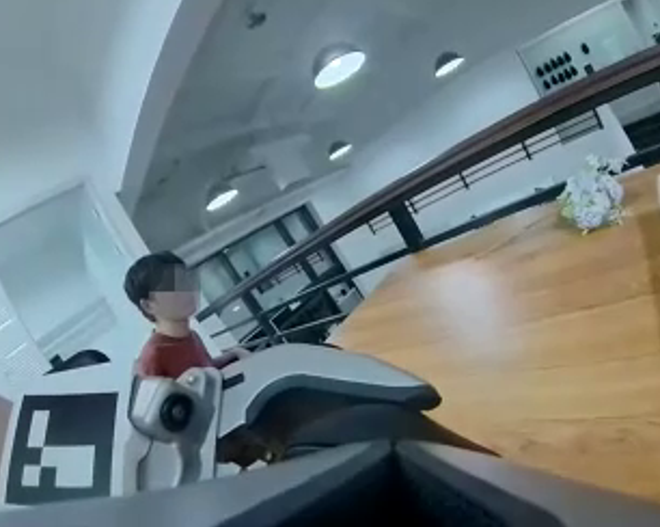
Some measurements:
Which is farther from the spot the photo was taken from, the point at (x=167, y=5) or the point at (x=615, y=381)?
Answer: It would be the point at (x=167, y=5).
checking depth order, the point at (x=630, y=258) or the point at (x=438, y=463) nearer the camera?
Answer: The point at (x=438, y=463) is nearer.
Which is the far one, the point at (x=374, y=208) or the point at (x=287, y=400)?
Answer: The point at (x=374, y=208) is more distant.
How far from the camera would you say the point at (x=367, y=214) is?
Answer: About 1137 mm.
